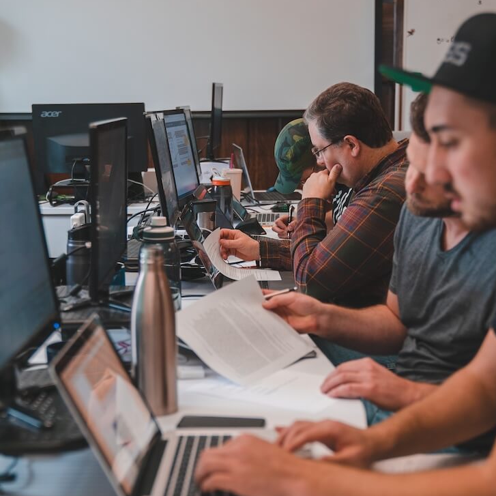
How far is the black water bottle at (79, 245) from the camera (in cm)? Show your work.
Edges: (79, 213), (77, 286)
True size ≈ 16.6 cm
Size in the image = √((79 - 77)² + (286 - 213)²) = 73 px
Focal length ≈ 750 px
Depth = focal length · true size / size in the image = 750 · 16.6 / 73 = 170.5 cm
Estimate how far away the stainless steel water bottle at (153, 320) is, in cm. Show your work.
Edges: (149, 245), (157, 417)
True size ≈ 26.9 cm
Size in the image = √((157 - 149)² + (417 - 245)²) = 172 px
Depth = focal length · true size / size in the image = 750 · 26.9 / 172 = 117.3 cm
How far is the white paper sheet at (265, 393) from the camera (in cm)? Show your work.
Edges: (179, 392), (333, 400)
True size ≈ 26.9 cm
Size in the image = √((333 - 179)² + (400 - 392)²) = 154 px
Depth = focal length · true size / size in the image = 750 · 26.9 / 154 = 131.0 cm
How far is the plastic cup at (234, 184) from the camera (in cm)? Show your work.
Edges: (239, 169), (237, 200)
True size ≈ 14.4 cm
Size in the image = √((239 - 237)² + (200 - 169)²) = 31 px
Depth = focal length · true size / size in the image = 750 · 14.4 / 31 = 348.4 cm
